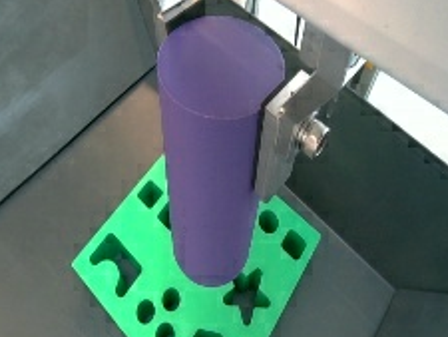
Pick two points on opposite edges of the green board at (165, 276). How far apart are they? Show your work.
Real size ≈ 23.8 cm
Endpoints: (93, 237), (270, 333)
Size in pixels = √((270 − 93)² + (333 − 237)²) = 201 px
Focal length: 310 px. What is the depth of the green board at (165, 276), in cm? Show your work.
Depth = focal length × real size / size in pixels = 310 × 23.8 / 201 = 36.7 cm
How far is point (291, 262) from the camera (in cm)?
39.2
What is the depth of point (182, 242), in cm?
16.5
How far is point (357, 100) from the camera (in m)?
0.373
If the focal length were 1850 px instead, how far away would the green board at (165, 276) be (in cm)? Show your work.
Depth = focal length × real size / size in pixels = 1850 × 23.8 / 201 = 219.1 cm
